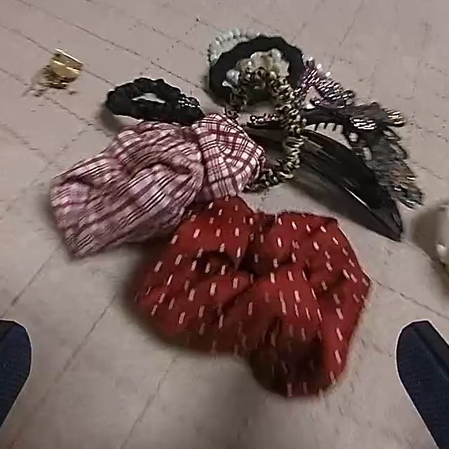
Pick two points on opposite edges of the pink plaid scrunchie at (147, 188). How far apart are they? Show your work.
Actual span ≈ 9.0 cm
Edge pixels: (55, 226), (245, 130)
Span in pixels = sqrt((245 - 55)^2 + (226 - 130)^2) = 213 px
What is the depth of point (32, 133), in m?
0.222
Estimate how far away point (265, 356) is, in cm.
15.7
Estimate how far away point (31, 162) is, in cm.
21.0
